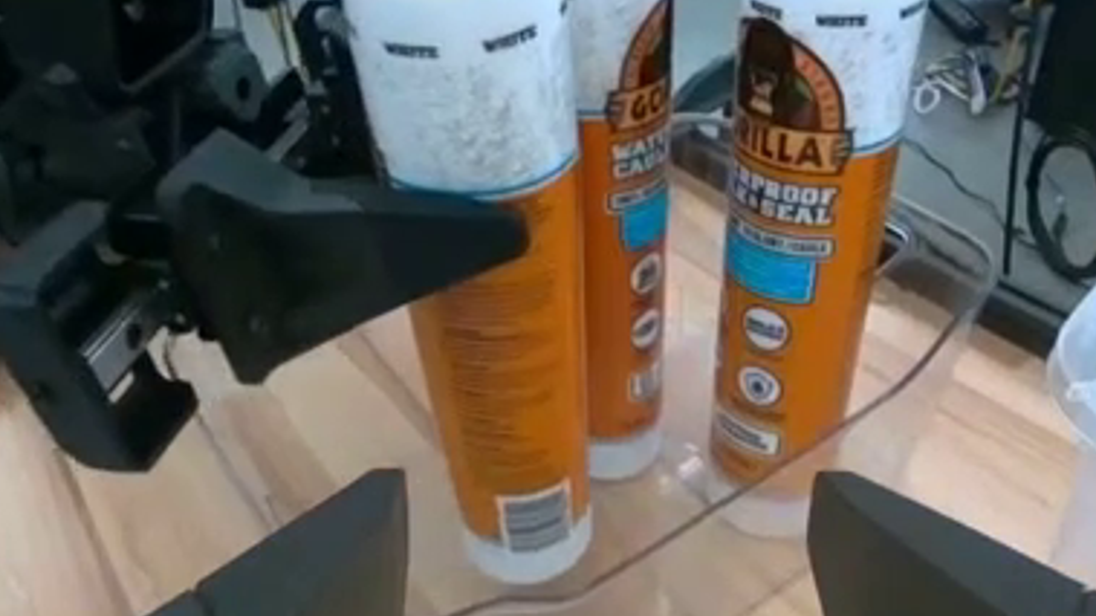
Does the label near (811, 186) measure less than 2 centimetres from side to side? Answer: Nope.
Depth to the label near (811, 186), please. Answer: About 266 millimetres.
